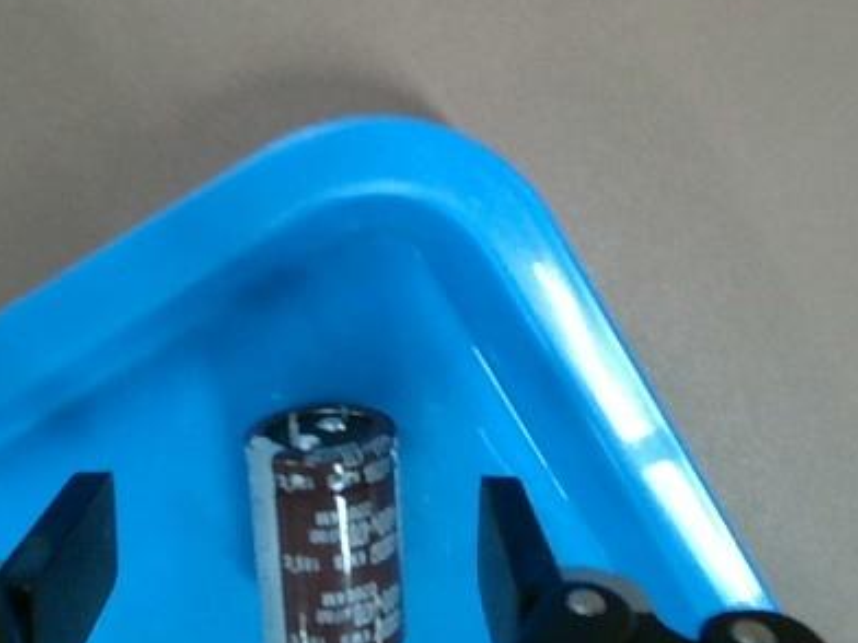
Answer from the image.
In the wrist view, how should the gripper be shifted to sit in line with the blue tray located at (561, 276)?
Right by 1.9 inches, then up by 2.1 inches.
What depth would a depth sensor at the camera report for the blue tray located at (561, 276)?
5.9 inches.
